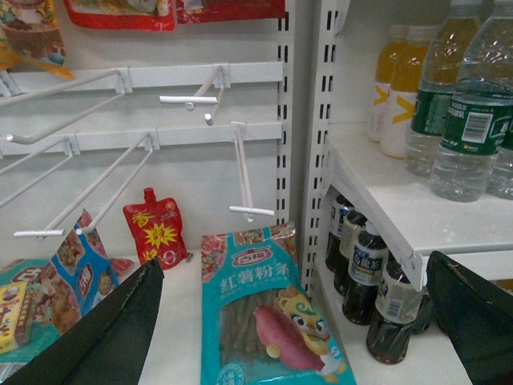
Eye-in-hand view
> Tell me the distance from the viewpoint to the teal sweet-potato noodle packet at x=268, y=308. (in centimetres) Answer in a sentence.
The z-distance from the camera to the teal sweet-potato noodle packet at x=268, y=308 is 48.9 cm.
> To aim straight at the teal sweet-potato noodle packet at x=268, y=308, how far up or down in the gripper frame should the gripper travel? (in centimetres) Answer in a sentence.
The vertical component of the teal sweet-potato noodle packet at x=268, y=308's offset from the gripper axis, in the wrist image, is 31.8 cm down.
